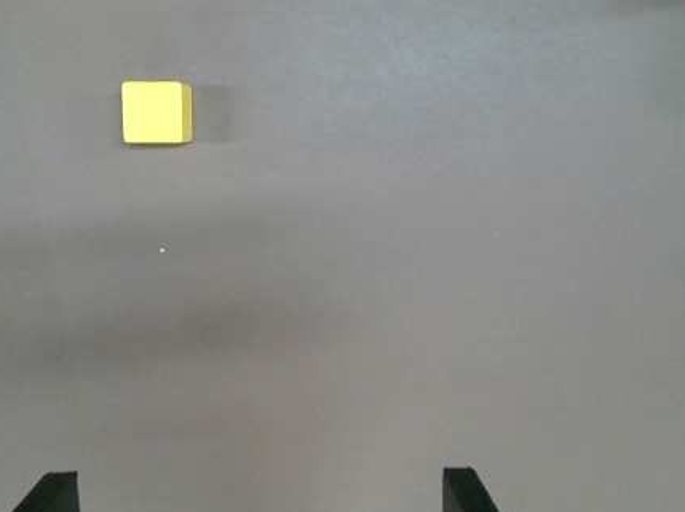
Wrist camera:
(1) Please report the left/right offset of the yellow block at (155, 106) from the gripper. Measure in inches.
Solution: Left by 4.2 inches.
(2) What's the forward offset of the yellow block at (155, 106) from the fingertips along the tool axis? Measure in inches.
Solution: 14.2 inches.
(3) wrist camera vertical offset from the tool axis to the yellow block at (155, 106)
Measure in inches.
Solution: Up by 5.6 inches.
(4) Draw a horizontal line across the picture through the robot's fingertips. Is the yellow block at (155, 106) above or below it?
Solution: Above.
